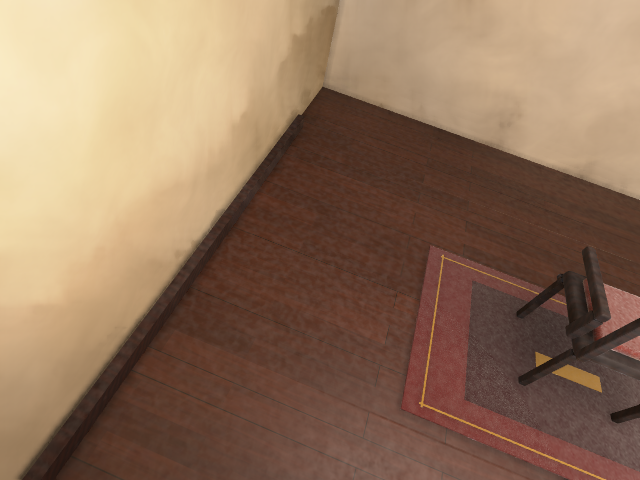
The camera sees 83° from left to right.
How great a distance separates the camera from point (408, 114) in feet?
12.23

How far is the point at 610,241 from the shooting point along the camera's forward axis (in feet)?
10.12

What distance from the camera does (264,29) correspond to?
6.444ft

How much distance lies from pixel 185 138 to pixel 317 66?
2.12 meters

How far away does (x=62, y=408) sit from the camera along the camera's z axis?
1.48 meters

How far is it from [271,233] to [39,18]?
5.674ft

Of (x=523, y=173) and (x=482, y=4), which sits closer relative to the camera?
(x=482, y=4)

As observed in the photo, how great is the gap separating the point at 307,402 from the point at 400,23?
10.237ft

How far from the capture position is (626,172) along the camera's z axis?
3.44 meters

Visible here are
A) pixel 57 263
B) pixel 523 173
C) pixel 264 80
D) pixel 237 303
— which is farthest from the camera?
pixel 523 173

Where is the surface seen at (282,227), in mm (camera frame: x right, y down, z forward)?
(-259, -86, 2514)

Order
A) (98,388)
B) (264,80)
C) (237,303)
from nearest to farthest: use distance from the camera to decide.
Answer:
(98,388) < (237,303) < (264,80)

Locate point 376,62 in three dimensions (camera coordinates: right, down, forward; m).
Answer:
(0.539, -1.695, 3.471)

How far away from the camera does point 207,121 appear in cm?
174.2

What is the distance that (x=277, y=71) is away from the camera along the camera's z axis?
2.39 m

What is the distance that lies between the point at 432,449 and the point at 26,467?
1740 mm

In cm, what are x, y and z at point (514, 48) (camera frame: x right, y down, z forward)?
(162.3, -159.8, 303.3)

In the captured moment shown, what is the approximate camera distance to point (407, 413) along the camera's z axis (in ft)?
6.19

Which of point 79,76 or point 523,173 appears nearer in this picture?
point 79,76

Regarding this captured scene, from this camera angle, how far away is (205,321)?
6.542ft

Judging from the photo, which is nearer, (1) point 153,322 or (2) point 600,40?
(1) point 153,322

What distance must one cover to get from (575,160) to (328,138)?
240.9 cm

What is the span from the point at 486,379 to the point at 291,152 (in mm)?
2163
